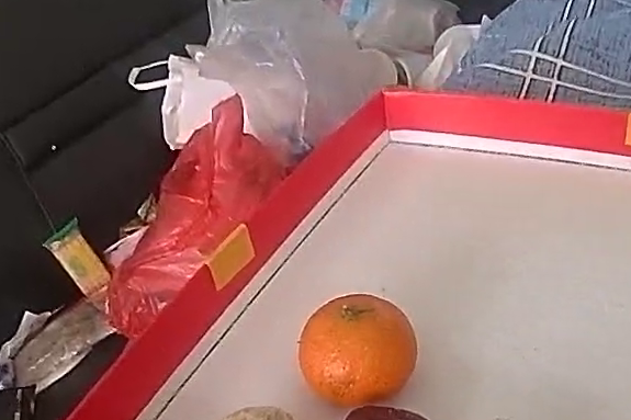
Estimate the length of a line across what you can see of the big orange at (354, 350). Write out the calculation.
Actual size ≈ 3.4 cm
Edge pixels: (300, 369), (413, 331)
Size in the image = √((413 − 300)² + (369 − 331)²) = 119 px
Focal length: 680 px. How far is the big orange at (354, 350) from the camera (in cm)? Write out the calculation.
Depth = focal length × actual size / size in the image = 680 × 3.4 / 119 = 19.4 cm
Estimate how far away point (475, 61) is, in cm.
39.4
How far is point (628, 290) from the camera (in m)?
0.230
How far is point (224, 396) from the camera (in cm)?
21.3
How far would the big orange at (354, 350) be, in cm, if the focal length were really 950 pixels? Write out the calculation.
Depth = focal length × actual size / size in the image = 950 × 3.4 / 119 = 27.1 cm
